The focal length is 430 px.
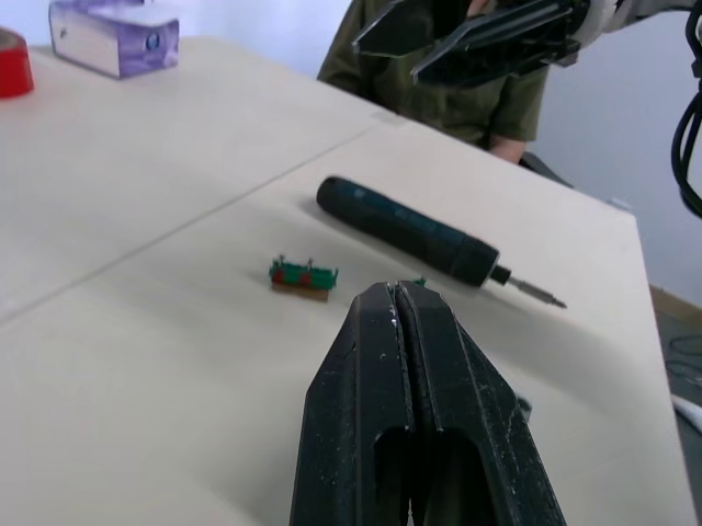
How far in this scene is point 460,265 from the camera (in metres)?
0.36

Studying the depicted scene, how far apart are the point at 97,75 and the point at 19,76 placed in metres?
0.12

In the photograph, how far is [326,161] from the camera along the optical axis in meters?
0.49

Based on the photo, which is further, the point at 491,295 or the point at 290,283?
the point at 491,295

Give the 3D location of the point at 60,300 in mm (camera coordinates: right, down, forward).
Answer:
(-169, 24, 251)

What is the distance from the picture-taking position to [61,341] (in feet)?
0.75

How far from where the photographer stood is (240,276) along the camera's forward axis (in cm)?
30.6

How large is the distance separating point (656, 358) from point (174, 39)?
25.93 inches

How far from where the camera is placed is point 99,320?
0.808 feet

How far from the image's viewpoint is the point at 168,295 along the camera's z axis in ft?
0.90

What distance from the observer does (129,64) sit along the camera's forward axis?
51.8 cm

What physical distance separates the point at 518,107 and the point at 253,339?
0.81 meters

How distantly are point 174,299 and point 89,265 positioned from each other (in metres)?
0.06

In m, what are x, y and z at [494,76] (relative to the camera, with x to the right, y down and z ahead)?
(0.072, -0.091, 0.214)

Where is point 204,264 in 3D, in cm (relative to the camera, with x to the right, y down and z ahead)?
(-10.3, 0.4, 30.7)

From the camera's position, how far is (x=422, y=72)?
0.645 feet

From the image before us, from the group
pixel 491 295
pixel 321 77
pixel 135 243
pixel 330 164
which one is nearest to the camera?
pixel 135 243

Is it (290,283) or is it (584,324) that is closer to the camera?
(290,283)

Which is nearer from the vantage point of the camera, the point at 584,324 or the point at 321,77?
the point at 584,324

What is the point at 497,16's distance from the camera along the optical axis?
0.20 m

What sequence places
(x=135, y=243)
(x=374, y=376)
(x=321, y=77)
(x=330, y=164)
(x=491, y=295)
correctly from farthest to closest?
(x=321, y=77), (x=330, y=164), (x=491, y=295), (x=135, y=243), (x=374, y=376)

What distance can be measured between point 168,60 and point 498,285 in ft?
1.69

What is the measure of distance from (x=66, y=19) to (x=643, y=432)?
0.69 meters
